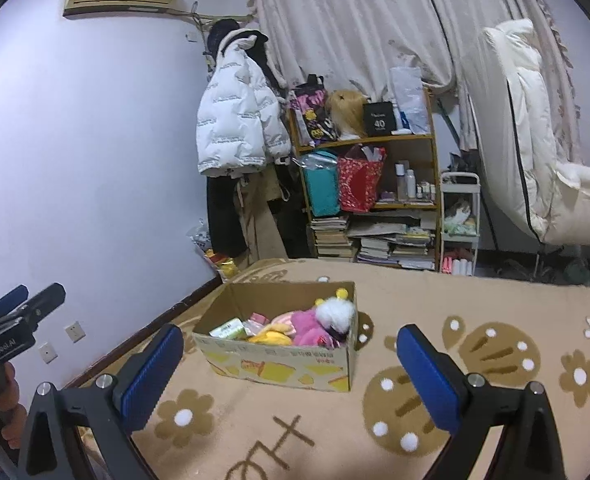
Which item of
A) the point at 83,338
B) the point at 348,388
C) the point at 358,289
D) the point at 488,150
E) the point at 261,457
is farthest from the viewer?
the point at 83,338

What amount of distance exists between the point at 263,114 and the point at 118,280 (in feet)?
3.563

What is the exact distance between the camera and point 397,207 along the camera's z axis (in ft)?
3.738

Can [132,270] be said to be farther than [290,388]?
Yes

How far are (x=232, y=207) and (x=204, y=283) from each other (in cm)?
54.8

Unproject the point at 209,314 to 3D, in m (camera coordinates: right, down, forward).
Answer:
(-0.150, 0.129, 0.411)

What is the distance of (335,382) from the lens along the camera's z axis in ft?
1.061

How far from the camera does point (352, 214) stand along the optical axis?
132.1 centimetres

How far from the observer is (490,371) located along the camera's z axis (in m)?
0.271

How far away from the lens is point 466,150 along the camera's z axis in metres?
0.982

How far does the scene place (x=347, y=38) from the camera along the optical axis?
41.11 inches

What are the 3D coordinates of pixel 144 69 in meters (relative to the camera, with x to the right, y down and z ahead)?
(-0.853, -0.996, 1.018)

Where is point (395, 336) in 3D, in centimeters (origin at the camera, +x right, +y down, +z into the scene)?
(18.6, 17.5, 41.7)

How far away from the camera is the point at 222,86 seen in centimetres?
98.8

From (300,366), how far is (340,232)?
1045mm

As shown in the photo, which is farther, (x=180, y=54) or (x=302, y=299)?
(x=180, y=54)

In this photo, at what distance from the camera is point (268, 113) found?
1.078 meters

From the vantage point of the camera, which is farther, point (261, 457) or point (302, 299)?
point (302, 299)

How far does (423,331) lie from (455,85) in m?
1.197

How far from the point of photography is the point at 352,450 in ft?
0.775

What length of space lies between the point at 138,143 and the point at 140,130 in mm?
72

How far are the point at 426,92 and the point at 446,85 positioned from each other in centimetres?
19.4

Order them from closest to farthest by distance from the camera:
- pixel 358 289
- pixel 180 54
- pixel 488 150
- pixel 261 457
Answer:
pixel 261 457 → pixel 358 289 → pixel 488 150 → pixel 180 54
